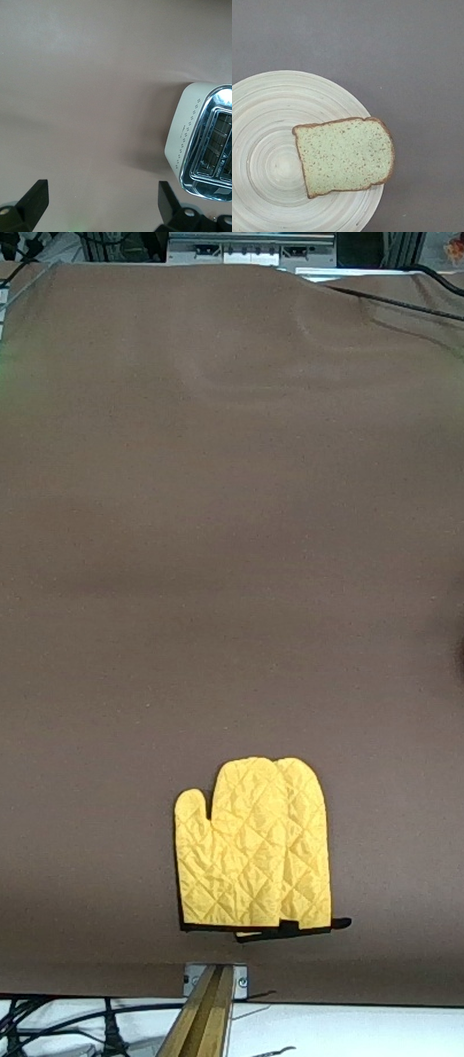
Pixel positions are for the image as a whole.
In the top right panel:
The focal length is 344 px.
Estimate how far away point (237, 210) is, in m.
0.55
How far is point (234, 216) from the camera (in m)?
0.55
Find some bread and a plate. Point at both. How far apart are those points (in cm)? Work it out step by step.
Bread: at (344, 155), depth: about 51.0 cm
Plate: at (252, 170), depth: about 55.1 cm
Offset across the image: about 14.5 cm
Depth offset = 55.1 - 51.0 = 4.1 cm
Distance = sqrt(offset across the image^2 + depth offset^2) = sqrt(14.5^2 + 4.1^2) = 15.1 cm
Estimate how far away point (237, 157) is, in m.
0.55
